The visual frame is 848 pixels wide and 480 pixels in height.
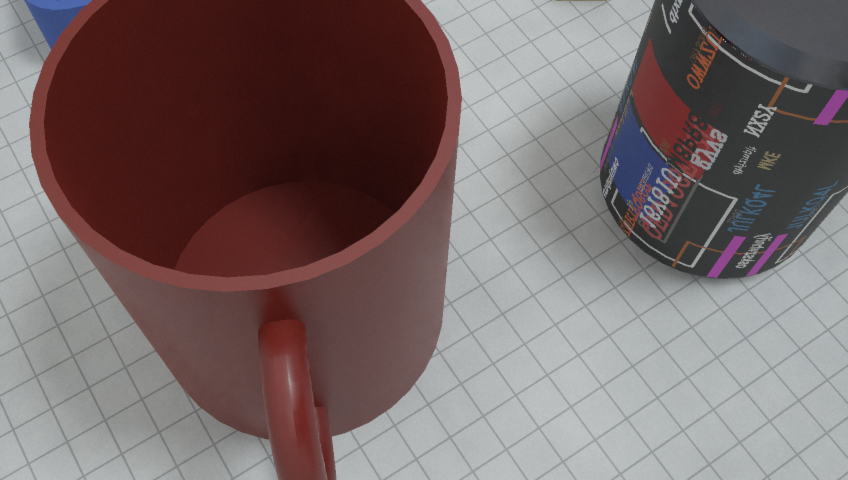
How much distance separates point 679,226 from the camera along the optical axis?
274 millimetres

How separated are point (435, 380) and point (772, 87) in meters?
0.131

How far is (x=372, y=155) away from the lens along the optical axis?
281 millimetres

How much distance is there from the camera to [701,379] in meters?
0.283

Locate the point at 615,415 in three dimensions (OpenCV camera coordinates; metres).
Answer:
(0.058, 0.054, 0.277)

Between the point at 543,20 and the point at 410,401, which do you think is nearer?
the point at 410,401

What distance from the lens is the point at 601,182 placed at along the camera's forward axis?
1.011 feet

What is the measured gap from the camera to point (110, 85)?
0.723ft

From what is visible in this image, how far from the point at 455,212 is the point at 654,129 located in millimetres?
79

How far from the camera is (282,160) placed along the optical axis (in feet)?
0.969

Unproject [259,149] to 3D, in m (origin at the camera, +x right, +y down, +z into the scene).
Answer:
(-0.052, -0.029, 0.286)

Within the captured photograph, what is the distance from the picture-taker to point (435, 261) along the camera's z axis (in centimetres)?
22.0

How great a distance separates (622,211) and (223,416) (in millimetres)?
140

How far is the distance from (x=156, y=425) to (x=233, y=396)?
0.165 ft

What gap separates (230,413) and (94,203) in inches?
2.83

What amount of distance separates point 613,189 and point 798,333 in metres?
0.074

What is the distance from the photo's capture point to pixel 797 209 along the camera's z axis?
25.4 cm

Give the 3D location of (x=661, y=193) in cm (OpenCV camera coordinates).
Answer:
(7.0, -1.4, 26.9)

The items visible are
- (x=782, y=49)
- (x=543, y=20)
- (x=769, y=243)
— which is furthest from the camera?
(x=543, y=20)

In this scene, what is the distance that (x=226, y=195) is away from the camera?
0.299 m

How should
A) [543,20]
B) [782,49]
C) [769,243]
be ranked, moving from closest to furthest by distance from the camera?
1. [782,49]
2. [769,243]
3. [543,20]

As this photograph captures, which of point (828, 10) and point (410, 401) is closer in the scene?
point (828, 10)
